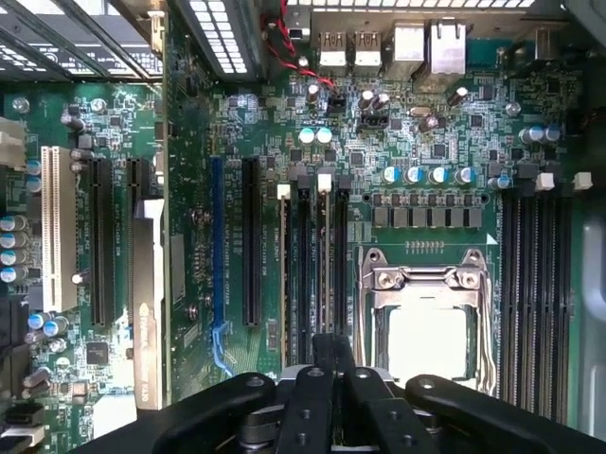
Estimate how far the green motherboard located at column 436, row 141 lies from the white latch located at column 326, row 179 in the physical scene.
Best guess: 2.7 in.
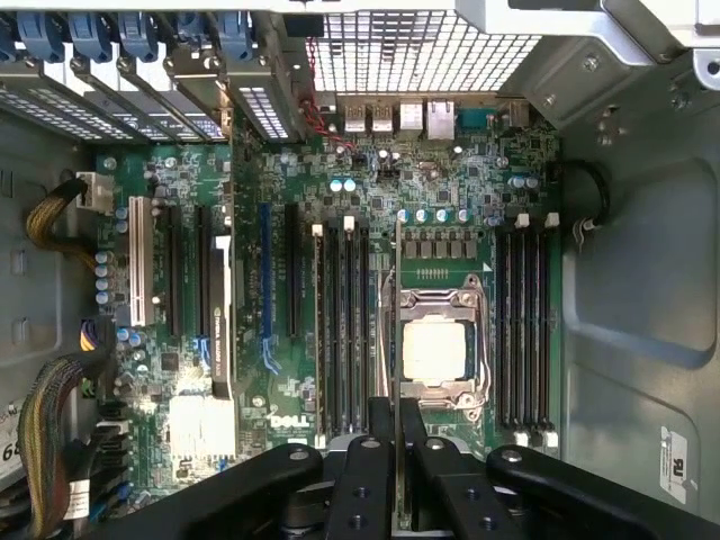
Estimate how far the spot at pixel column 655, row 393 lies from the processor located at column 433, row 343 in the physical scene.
Best guess: 5.1 in.
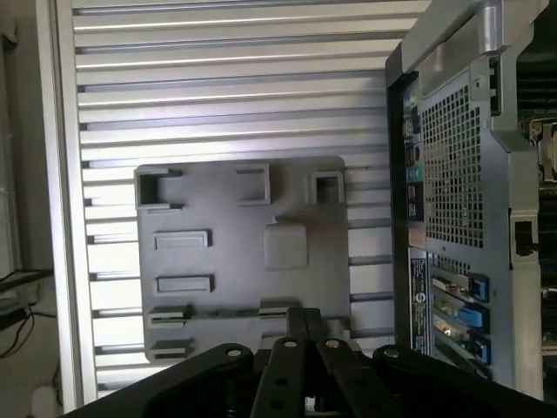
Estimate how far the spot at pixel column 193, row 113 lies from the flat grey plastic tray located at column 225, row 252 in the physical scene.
Best guess: 6.0 in.
